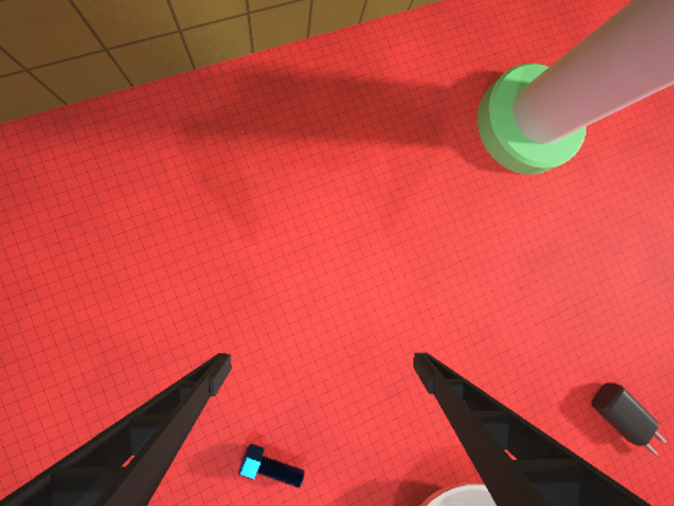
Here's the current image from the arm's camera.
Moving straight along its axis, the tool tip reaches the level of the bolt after three inches.
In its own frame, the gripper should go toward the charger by nine inches to the right and four inches down.
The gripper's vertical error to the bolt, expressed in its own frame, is four inches down.
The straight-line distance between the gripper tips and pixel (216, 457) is six inches.
